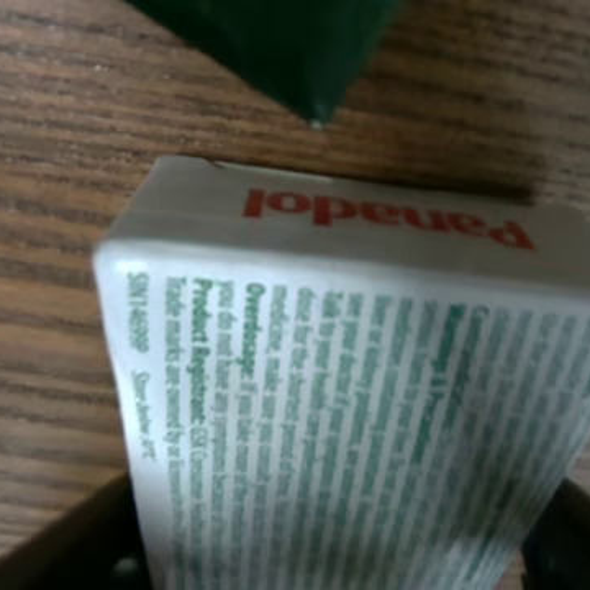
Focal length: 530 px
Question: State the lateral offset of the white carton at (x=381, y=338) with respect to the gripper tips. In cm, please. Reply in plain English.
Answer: Something like 0.4 centimeters right.

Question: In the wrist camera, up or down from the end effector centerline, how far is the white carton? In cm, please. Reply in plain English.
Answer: Roughly 4.5 centimeters up.

